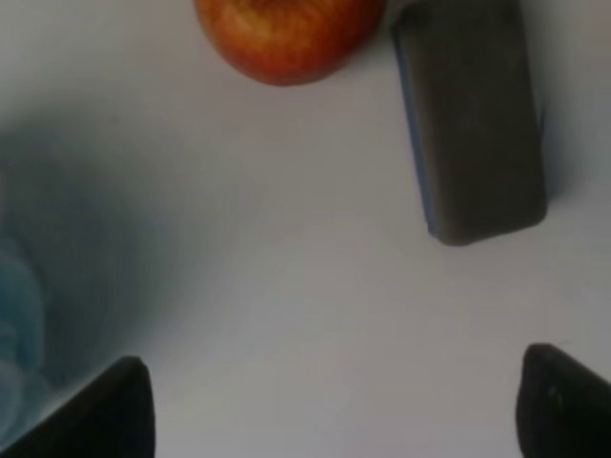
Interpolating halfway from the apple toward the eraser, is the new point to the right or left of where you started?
Right.
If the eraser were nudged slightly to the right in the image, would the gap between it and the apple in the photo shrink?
No.
